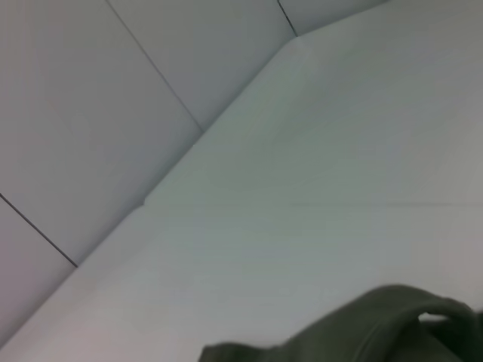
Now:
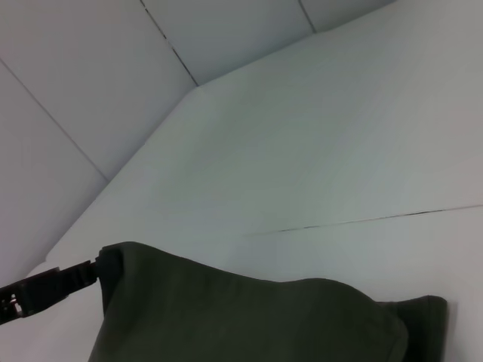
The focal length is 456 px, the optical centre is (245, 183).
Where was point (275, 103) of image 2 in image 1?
[389, 60]
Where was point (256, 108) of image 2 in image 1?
[365, 64]
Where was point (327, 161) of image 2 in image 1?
[456, 130]
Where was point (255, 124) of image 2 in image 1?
[364, 81]
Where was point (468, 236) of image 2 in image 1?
out of view
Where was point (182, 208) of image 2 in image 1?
[282, 167]
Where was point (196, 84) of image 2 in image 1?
[295, 34]
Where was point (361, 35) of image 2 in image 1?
out of view
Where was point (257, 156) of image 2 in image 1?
[368, 118]
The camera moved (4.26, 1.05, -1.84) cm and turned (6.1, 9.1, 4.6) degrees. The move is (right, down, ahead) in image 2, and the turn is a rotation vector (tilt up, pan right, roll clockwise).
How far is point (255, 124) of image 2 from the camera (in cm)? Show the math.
Match in image 1: (364, 81)
Lens distortion: small
Corrected for the turn = (364, 81) rotated by (-6.1, -9.1, -4.6) degrees = (281, 127)
Shift in x = 281 - 255 = 26 px
Pixels from centre = 281 - 245 = 36 px
Depth = (focal length · move right - pixels from centre · move ahead) / shift = (456 · 4.26 - 36 · (-1.84)) / 26 = (1942.56 - (-66.24)) / 26 = 2008.8 / 26 = 77.3 cm
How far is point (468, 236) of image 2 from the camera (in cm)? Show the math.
Match in image 1: out of view, so can't triangulate
Depth ≈ 34.5 cm
